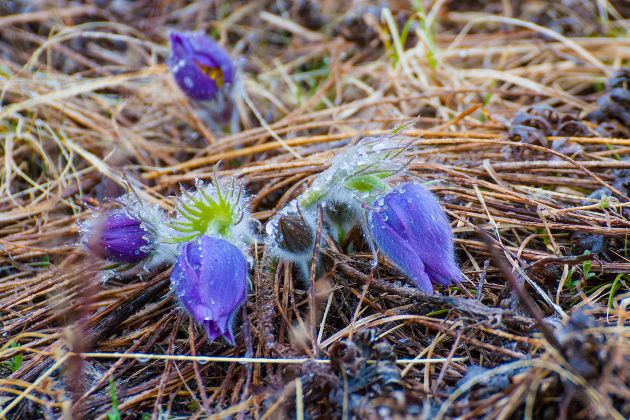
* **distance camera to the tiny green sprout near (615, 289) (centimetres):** 21.6
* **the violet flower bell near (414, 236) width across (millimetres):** 25
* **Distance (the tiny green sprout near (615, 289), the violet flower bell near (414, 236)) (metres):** 0.082
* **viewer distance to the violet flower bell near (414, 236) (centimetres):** 20.2
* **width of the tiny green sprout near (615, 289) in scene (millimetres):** 3
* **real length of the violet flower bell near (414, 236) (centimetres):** 3.9
